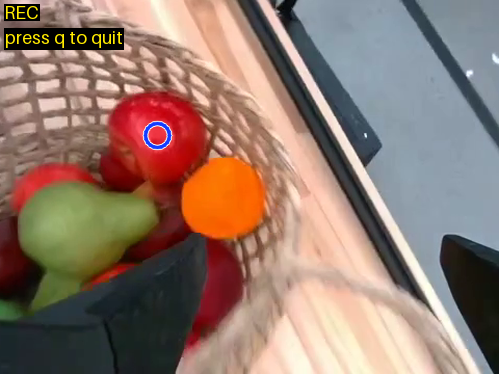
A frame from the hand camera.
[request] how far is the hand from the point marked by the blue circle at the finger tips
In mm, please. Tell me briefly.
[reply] About 214 mm.
